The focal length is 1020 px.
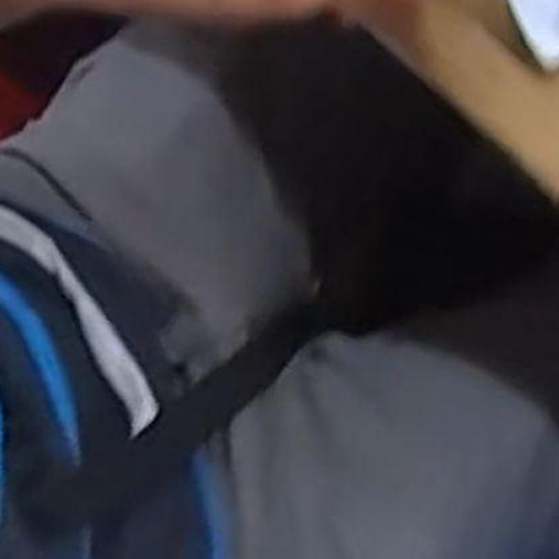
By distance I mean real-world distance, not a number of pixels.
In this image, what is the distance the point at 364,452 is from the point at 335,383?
0.156 feet

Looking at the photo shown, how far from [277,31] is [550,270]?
21.6 cm

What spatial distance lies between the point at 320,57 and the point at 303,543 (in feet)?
0.837

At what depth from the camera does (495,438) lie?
1.565 feet

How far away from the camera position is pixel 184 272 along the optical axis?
48.7cm

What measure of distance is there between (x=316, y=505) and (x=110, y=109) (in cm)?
26.2

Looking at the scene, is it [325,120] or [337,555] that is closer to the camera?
[337,555]

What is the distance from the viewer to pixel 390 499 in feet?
1.508

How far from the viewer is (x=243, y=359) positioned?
1.563 ft

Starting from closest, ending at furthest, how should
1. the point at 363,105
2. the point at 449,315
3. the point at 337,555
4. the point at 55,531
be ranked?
the point at 55,531, the point at 337,555, the point at 363,105, the point at 449,315

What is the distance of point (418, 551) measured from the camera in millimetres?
453

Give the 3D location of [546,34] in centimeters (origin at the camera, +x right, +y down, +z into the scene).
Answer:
(9.9, -9.2, 36.6)

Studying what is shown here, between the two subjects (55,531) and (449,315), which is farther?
(449,315)

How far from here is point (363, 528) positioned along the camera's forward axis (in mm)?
455

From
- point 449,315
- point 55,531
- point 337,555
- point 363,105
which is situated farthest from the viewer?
point 449,315

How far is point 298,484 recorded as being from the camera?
46.0 centimetres

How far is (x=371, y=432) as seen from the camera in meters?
0.475

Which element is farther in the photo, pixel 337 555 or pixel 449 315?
pixel 449 315

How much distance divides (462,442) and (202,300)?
13.8cm

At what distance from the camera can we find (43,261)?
0.448 m

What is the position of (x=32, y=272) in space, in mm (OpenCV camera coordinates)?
(-104, -4, 459)

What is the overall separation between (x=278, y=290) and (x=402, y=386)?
0.082m

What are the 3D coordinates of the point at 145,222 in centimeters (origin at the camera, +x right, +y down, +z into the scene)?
(-6.2, -2.8, 49.6)
